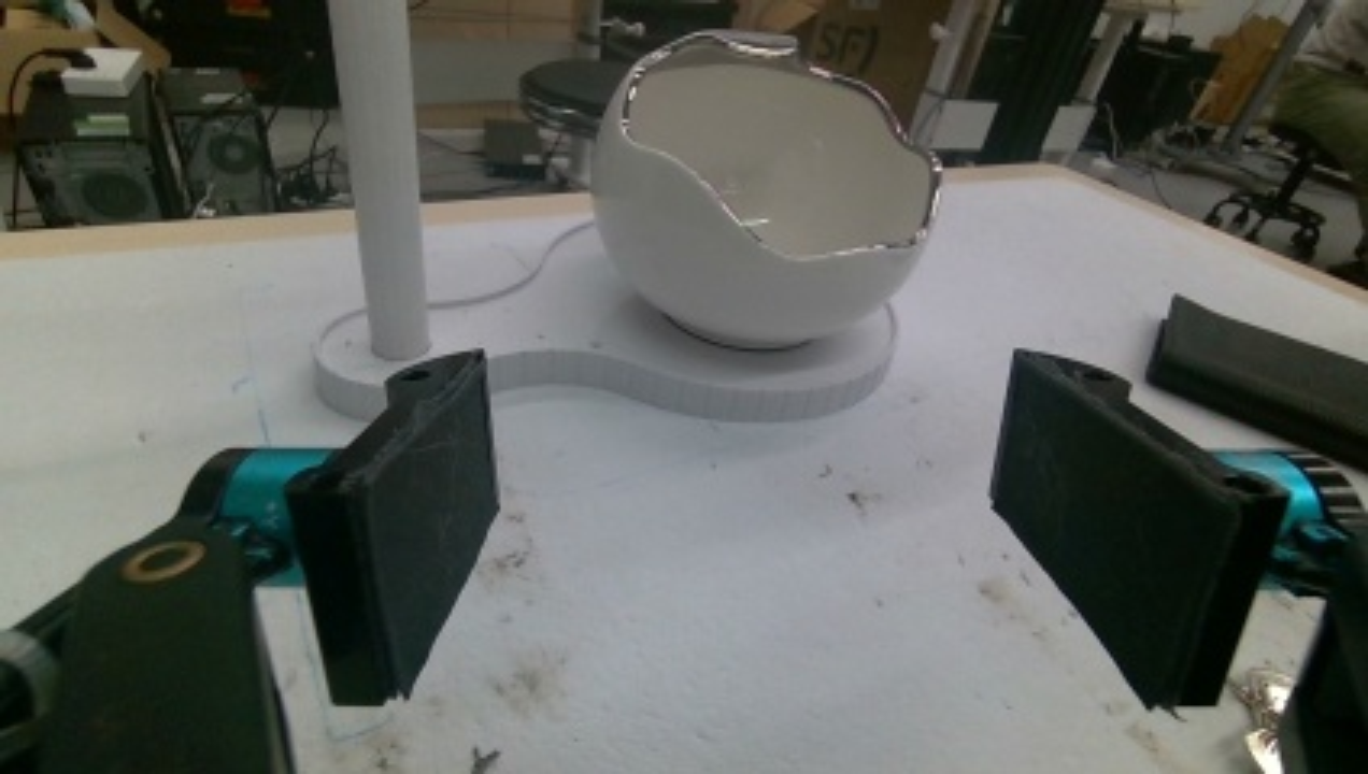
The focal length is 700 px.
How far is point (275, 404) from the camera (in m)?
0.239
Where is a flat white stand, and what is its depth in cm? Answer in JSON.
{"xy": [724, 385], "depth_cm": 26.5}
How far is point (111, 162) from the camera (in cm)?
110.5
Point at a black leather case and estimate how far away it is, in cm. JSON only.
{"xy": [1276, 372], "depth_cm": 33.9}
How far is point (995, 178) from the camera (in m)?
0.598
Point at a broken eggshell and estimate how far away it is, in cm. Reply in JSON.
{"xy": [759, 195], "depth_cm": 33.7}
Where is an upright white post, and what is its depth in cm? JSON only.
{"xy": [379, 178], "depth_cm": 21.4}
